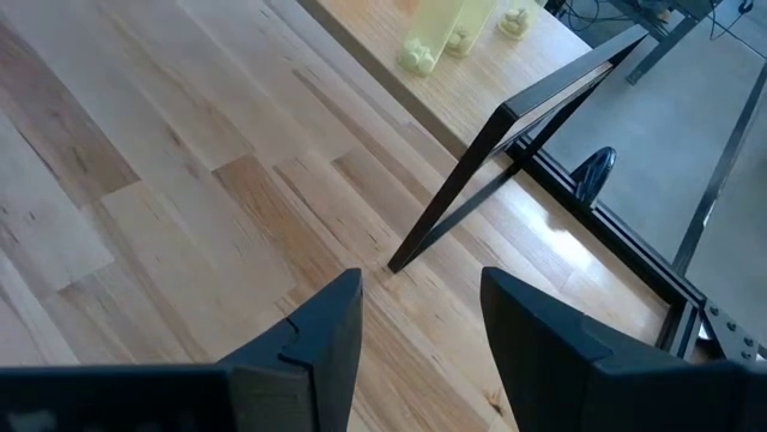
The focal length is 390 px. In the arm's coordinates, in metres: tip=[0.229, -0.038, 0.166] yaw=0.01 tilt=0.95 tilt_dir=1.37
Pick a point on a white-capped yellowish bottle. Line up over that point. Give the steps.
White-capped yellowish bottle: pixel (518, 18)
Going straight down, the gripper lands at: (330, 386)
Error right in the image ≈ 0.091 m
Error up in the image ≈ 0.222 m
Image right, in the arm's axes = (cos(yaw), sin(yaw)) = (cos(0.01), sin(0.01)) = (1.000, 0.010)
Image up, in the arm's axes = (-sin(yaw), cos(yaw)) = (-0.010, 1.000)
Move = error right × image right + error up × image up = 0.091 × (1.000, 0.010) + 0.222 × (-0.010, 1.000) = (0.089, 0.223) m
Goal = tip + move = (0.229, -0.038) + (0.089, 0.223) = (0.318, 0.185) m
Distance to move = √(0.089² + 0.223²) = 0.240 m
Lined up to begin with (within 0.02 m)? 0.240 ≥ 0.02, so no
